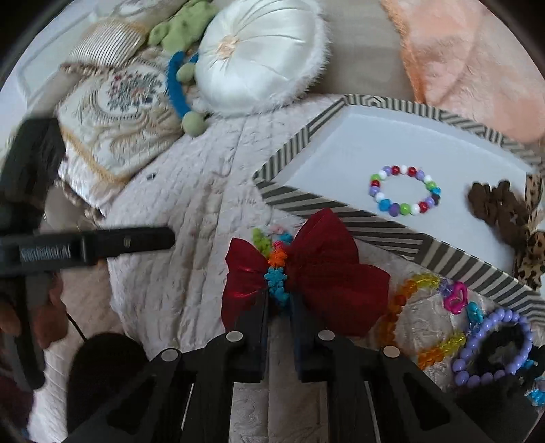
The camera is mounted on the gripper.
Estimate the extra distance from the camera to the patterned pillow at column 119, row 112 compared with the dark red bow at column 326, row 272. Don't use digits. Two hundred fifty-nine millimetres
Measure the straight-line distance from the patterned pillow at column 119, row 112 to the dark red bow at column 326, row 272. Don't use digits. Six hundred forty millimetres
I need to know: is pixel column 272, row 366 nearer the camera than pixel column 358, row 136 is? Yes
What's the distance to the striped tray at column 296, row 150 from the camera position? Don't use digits. Two hundred eleven millimetres
Quick check: how far is pixel column 358, row 136 from the striped tray at column 296, row 150? Don't use digits. Ninety-four millimetres
Camera-to-pixel column 322, row 170 range? Don't use digits. Two hundred ten millimetres
